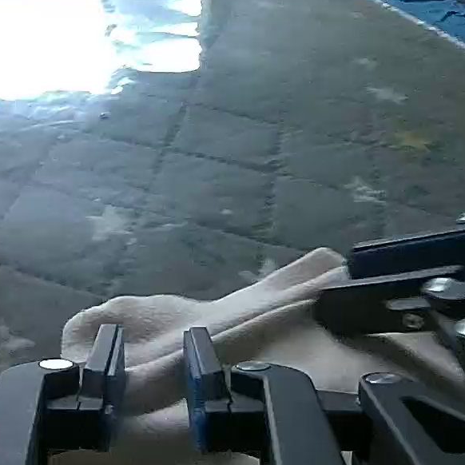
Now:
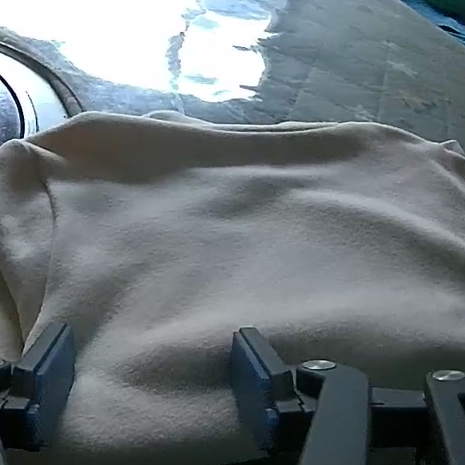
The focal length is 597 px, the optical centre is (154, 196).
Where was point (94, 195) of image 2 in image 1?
out of view
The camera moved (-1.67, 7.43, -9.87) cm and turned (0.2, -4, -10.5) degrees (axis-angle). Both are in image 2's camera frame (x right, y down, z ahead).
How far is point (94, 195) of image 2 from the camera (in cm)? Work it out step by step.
Same point in image 1: out of view, so can't triangulate
Estimated depth ~ 22.9 cm
